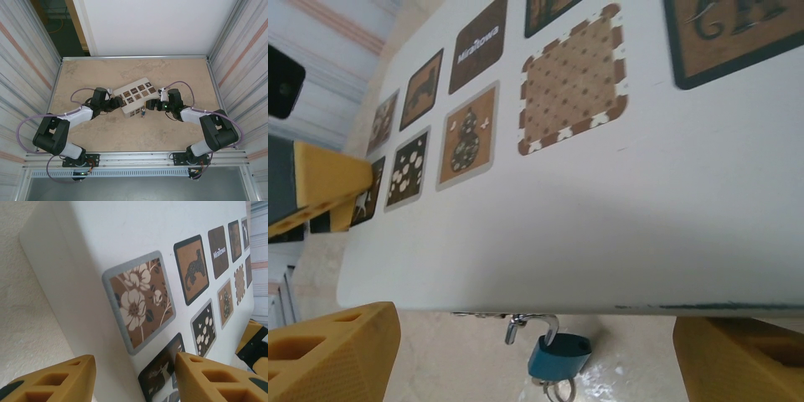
Q: As seen in the photo, which lies farther from the camera: the spot at pixel (337, 138) or the spot at pixel (641, 207)?
A: Of the spot at pixel (337, 138) and the spot at pixel (641, 207), the more distant from the viewpoint is the spot at pixel (337, 138).
Q: Give an estimate of the distance between the spot at pixel (337, 138) and the spot at pixel (295, 306).
A: The vector from the spot at pixel (337, 138) to the spot at pixel (295, 306) has a length of 319 millimetres.
Q: Along the camera's viewing axis, how much farther is the spot at pixel (568, 91) than the spot at pixel (637, 128)?
A: How much farther the spot at pixel (568, 91) is than the spot at pixel (637, 128) from the camera: 20 millimetres.
Q: How far are the spot at pixel (637, 128) and the spot at pixel (568, 91) from each other?
A: Measured in 3D, the distance from the spot at pixel (637, 128) to the spot at pixel (568, 91) is 29 millimetres.
Q: please estimate depth for the spot at pixel (683, 75)
A: By my estimate, the spot at pixel (683, 75) is 75 millimetres from the camera.
Q: Measure the spot at pixel (641, 207) to the spot at pixel (683, 75), straight line.
A: Measured in 3D, the distance from the spot at pixel (641, 207) to the spot at pixel (683, 75) is 32 millimetres.
Q: i need the depth for the spot at pixel (503, 336)
A: The distance between the lens and the spot at pixel (503, 336) is 207 millimetres.
Q: How far from the camera would you say the spot at pixel (295, 306) is?
A: By my estimate, the spot at pixel (295, 306) is 541 millimetres from the camera.
